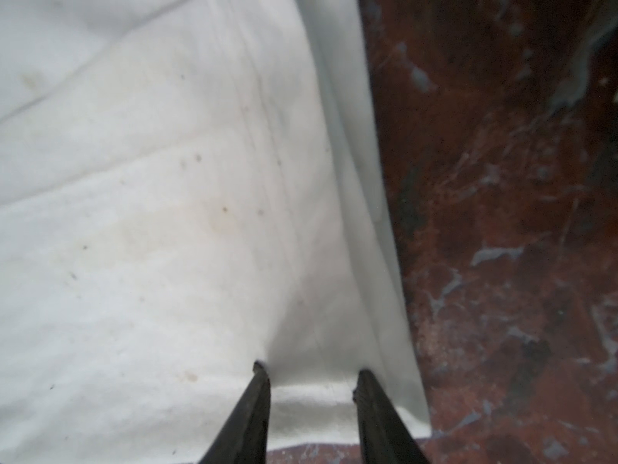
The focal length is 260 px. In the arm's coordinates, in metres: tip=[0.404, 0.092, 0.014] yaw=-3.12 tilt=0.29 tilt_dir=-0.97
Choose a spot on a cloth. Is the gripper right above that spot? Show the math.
Cloth: at (172, 242)
Going straight down, the gripper lands at: (308, 380)
Error right in the image ≈ -0.042 m
Error up in the image ≈ 0.049 m
Image right, in the arm's axes = (cos(yaw), sin(yaw)) = (cos(-3.12), sin(-3.12)) = (-1.000, -0.022)
Image up, in the arm's axes = (-sin(yaw), cos(yaw)) = (0.022, -1.000)
Move = error right × image right + error up × image up = -0.042 × (-1.000, -0.022) + 0.049 × (0.022, -1.000) = (0.043, -0.048) m
New position = tip + move = (0.404, 0.092) + (0.043, -0.048) = (0.447, 0.044) m
Length of the move = √(0.043² + (-0.048)²) = 0.064 m
Lined up (within 0.02 m)? 0.064 ≥ 0.02, so no
